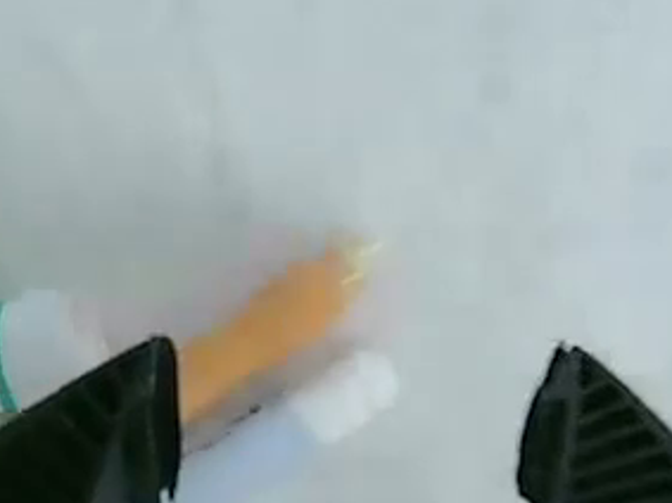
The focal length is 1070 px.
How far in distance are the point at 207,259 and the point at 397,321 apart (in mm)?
36

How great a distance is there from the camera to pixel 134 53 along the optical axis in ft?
0.65

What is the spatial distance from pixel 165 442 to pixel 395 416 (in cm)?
7.7

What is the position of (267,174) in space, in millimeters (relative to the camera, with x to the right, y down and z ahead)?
(-13, -14, 196)

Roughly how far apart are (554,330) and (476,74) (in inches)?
1.88

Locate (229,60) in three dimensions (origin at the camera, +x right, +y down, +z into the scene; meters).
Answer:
(-0.020, -0.035, 0.196)

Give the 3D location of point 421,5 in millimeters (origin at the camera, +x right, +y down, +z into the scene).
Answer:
(15, -45, 195)

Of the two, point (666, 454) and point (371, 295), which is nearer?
point (666, 454)

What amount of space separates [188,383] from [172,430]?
6.6 cm

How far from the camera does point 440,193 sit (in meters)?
0.20

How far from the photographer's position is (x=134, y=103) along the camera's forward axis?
197mm

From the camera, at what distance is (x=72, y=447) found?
11.1 cm

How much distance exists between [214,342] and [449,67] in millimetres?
66

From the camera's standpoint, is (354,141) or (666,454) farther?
(354,141)

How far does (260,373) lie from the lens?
7.68 inches

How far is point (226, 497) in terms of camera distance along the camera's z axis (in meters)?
0.20

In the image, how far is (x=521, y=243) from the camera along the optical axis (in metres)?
0.19

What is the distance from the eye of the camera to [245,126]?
196mm

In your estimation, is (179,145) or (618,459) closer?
(618,459)

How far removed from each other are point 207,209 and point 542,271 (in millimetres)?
61

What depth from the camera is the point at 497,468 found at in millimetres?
195
